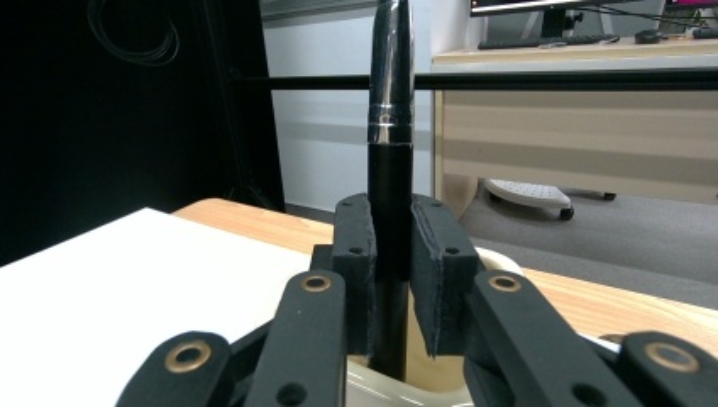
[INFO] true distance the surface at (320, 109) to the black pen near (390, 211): 5 ft
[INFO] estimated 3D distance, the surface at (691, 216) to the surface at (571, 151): 3 ft
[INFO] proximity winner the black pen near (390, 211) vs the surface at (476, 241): The black pen near (390, 211)
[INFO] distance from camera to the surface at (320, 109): 5 ft
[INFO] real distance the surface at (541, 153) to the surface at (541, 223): 2 ft
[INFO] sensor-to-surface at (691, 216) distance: 5 ft
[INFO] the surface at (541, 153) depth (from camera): 4 ft
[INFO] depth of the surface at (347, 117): 5 ft
